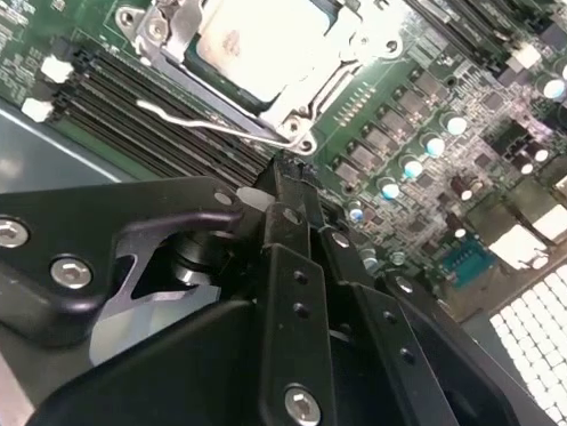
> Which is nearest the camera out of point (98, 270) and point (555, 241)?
Point (98, 270).
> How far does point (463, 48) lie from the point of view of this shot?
0.189 m.
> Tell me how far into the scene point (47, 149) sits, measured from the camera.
0.195 m.
